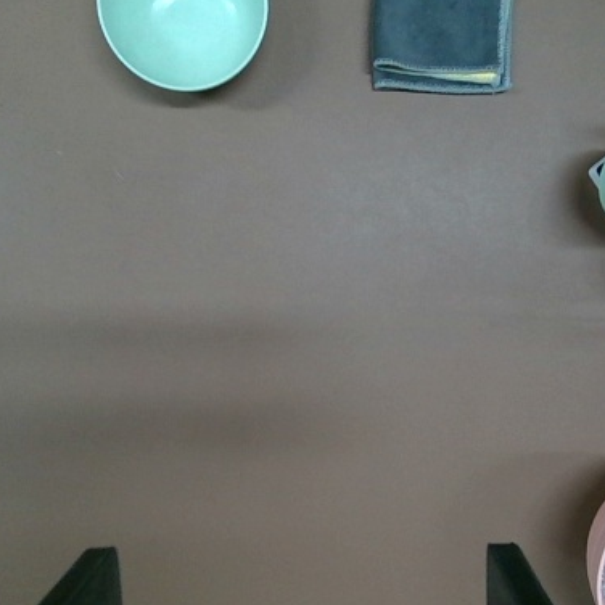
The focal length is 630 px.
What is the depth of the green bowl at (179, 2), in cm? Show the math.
True size ≈ 13.5 cm
Edges: (98, 15), (266, 15)
Size in pixels = 266 - 98 = 168 px
Distance from the camera = focal length * true size / size in pixels = 630 * 13.5 / 168 = 50.6 cm
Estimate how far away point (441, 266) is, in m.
0.577
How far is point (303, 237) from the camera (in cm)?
57.0
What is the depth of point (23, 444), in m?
0.584
